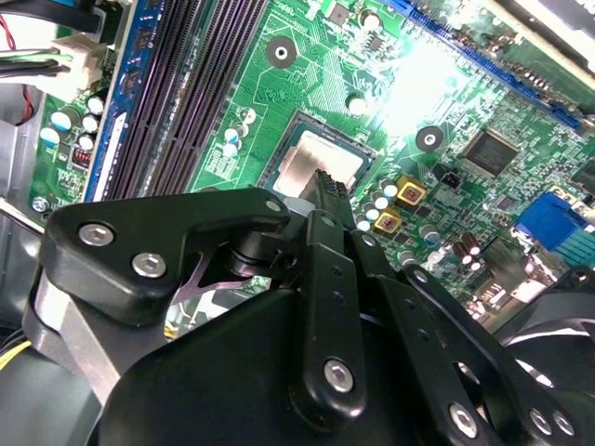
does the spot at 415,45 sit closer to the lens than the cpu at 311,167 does yes
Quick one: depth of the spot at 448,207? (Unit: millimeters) 185 mm
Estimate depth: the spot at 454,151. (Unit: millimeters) 169 mm
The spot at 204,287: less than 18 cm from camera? yes
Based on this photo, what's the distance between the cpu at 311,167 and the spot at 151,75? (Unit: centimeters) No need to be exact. 8 cm
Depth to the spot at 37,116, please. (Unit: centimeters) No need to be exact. 17 cm
